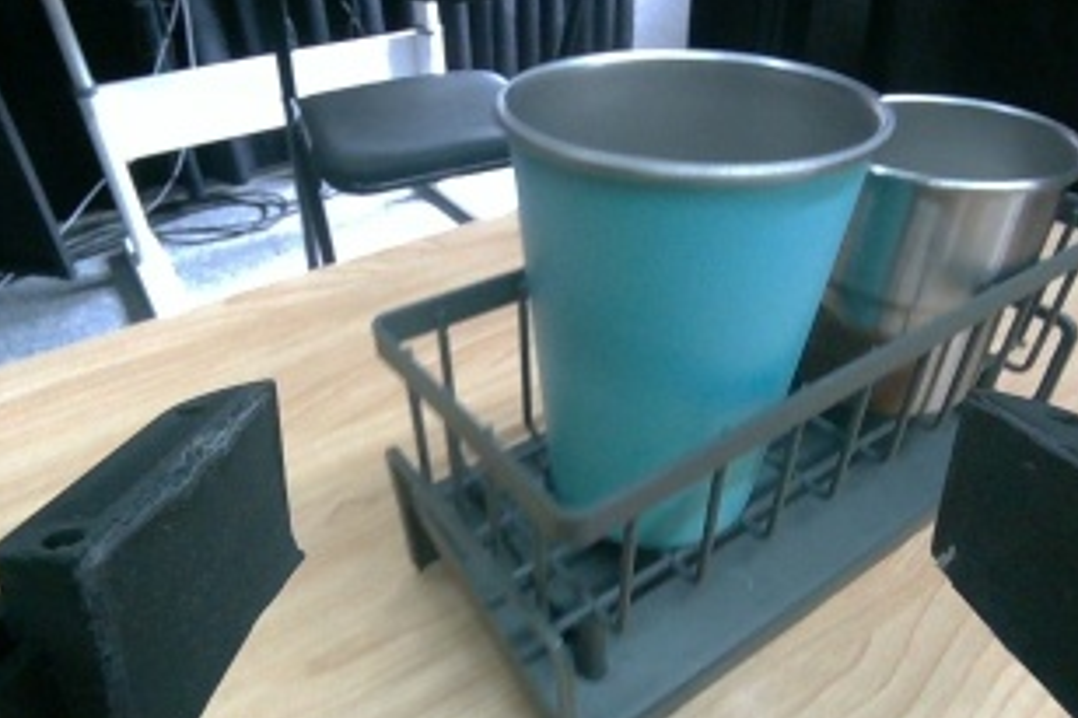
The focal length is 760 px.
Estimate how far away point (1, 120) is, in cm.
125.5
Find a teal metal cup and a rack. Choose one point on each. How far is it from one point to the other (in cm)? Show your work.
Teal metal cup: pixel (642, 327), depth ≈ 16.0 cm
Rack: pixel (621, 618), depth ≈ 20.1 cm
Offset in the image plane ≈ 7.3 cm
Depth offset = 20.1 − 16.0 = 4.1 cm
Total distance = √(offset in the image plane² + depth offset²) = √(7.3² + 4.1²) = 8.4 cm
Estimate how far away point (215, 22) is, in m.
1.741
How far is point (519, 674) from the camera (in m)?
0.212
